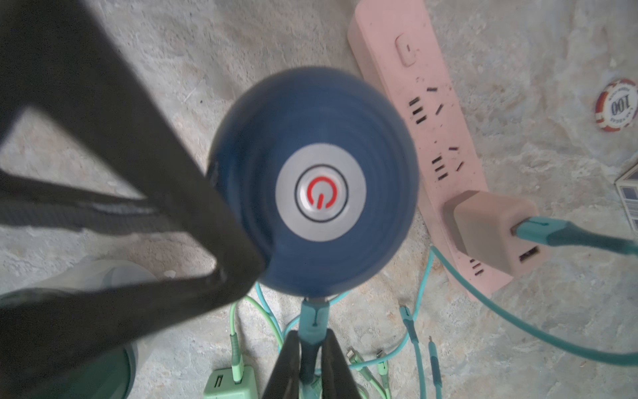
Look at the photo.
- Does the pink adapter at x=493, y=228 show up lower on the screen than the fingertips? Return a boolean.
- False.
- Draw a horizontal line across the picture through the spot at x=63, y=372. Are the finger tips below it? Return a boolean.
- False.
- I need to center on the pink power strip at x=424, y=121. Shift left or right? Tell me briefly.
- Right, that's it.
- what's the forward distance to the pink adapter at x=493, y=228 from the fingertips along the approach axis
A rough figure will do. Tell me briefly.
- Roughly 2 inches ahead of the tips.
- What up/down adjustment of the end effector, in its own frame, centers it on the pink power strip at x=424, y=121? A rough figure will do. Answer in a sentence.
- Shift 3 inches up.
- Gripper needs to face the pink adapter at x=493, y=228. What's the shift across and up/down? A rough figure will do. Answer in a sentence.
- Shift 4 inches right and 1 inch up.
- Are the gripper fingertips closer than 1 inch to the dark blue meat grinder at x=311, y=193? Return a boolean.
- false
